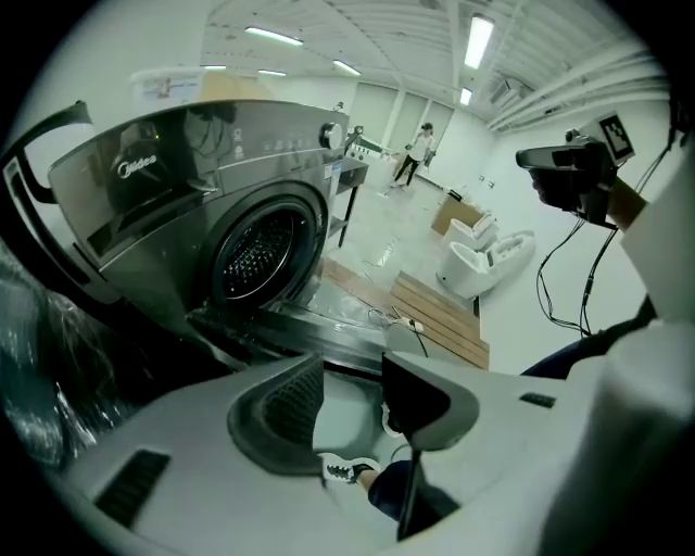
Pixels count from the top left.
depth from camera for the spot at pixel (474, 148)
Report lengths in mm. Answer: 3344
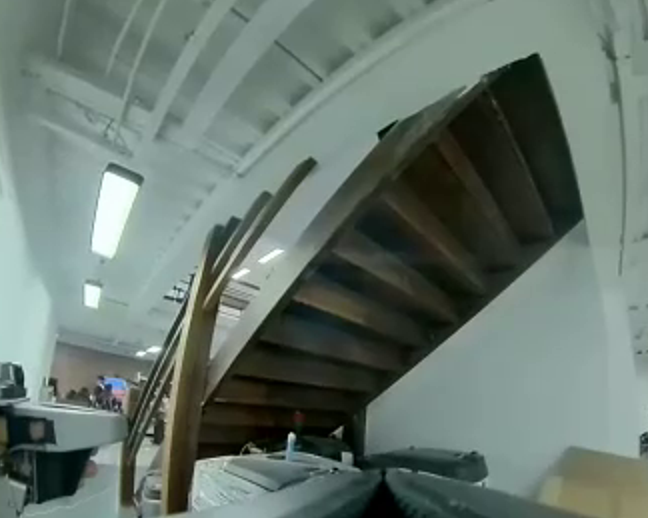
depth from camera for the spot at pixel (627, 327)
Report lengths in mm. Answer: 1524
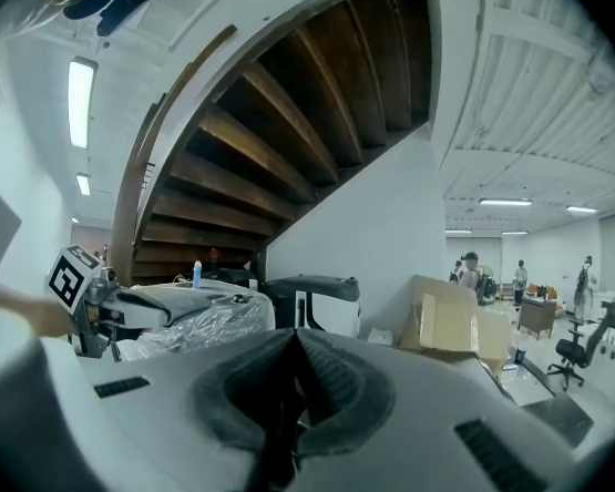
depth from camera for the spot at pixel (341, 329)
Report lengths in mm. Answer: 943
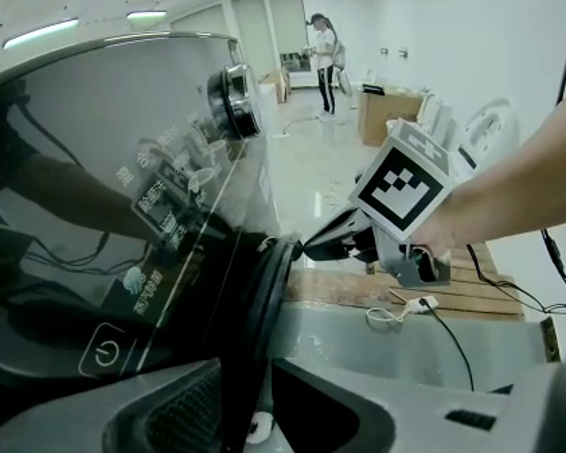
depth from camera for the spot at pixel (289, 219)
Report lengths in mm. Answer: 1605
